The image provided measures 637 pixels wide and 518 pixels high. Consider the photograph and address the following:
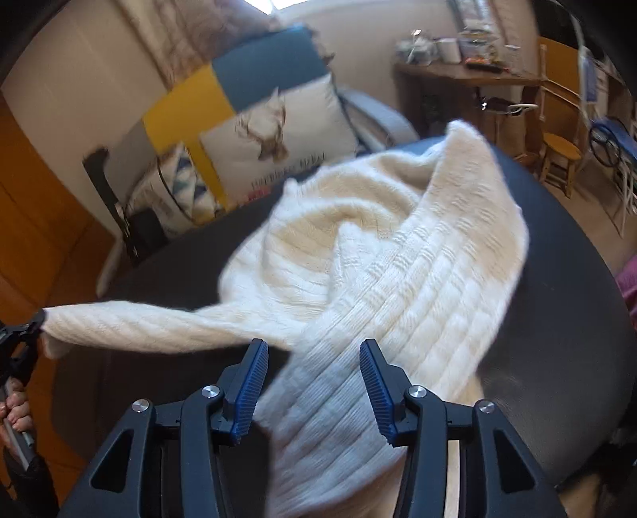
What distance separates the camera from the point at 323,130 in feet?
2.265

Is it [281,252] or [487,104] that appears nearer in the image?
[281,252]

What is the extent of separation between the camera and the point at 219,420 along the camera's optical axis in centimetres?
6.6

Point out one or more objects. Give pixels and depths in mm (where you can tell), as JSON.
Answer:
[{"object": "sleeve", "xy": [131, 325]}, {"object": "deer cushion", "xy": [279, 140], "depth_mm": 701}, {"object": "cream sweater", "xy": [382, 255]}]

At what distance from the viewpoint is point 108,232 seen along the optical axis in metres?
1.230

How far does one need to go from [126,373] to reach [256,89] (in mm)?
948

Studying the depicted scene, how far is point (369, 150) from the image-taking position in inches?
29.57

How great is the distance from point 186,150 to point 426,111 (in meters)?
1.059

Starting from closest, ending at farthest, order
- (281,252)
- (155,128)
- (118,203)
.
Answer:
(281,252) → (155,128) → (118,203)

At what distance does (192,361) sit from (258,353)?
252mm

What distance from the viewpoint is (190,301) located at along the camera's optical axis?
1.267ft

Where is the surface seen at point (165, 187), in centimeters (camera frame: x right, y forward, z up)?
(-57.7, 78.2, 36.4)

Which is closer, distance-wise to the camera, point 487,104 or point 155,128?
point 487,104

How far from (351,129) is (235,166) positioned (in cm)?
41.4

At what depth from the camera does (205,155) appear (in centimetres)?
80.9

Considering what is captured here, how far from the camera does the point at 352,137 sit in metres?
0.716

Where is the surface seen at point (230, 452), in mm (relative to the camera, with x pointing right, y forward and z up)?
(-91, 212, -189)

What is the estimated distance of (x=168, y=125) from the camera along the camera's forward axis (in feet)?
2.395
